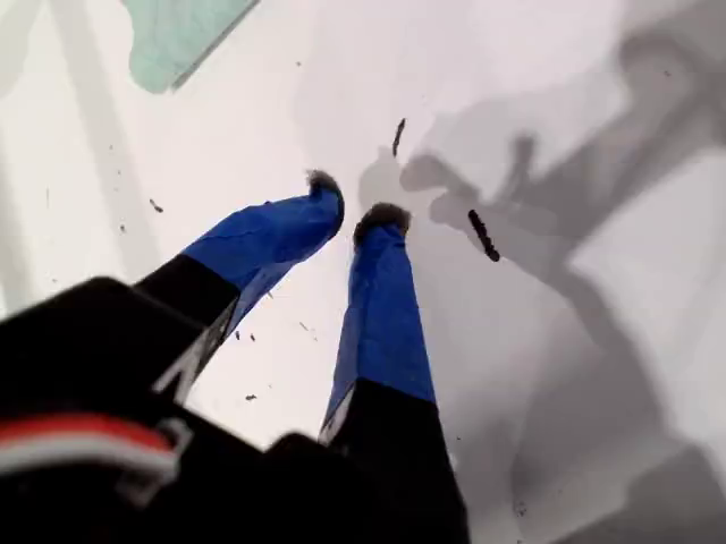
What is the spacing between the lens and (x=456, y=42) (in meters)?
0.17

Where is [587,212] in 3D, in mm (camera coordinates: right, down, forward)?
(62, -16, 153)

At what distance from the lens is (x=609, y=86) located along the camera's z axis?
0.14 metres

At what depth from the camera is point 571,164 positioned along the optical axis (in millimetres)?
153

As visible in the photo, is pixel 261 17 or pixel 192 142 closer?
pixel 261 17

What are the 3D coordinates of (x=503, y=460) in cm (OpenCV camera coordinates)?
(4.7, 6.2, 18.3)

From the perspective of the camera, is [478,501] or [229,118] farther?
[229,118]

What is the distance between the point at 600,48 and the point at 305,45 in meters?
0.10

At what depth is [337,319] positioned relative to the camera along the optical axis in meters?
0.21

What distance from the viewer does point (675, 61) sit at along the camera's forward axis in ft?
0.44

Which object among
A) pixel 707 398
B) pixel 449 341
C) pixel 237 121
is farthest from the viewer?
pixel 237 121

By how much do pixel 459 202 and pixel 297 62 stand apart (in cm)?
8.1

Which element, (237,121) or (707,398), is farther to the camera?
(237,121)

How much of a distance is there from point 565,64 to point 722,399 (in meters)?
0.10

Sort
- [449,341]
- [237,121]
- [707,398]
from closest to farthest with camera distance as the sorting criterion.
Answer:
[707,398], [449,341], [237,121]

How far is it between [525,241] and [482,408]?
0.190ft

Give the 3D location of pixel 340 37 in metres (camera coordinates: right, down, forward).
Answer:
(-0.006, -0.079, 0.189)

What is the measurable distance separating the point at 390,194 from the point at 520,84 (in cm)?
5.4

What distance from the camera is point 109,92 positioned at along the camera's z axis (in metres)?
0.27

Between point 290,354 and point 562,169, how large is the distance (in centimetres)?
13.0

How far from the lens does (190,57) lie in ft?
0.76

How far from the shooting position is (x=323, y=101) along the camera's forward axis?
198 millimetres

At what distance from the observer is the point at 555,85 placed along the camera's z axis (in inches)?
5.96
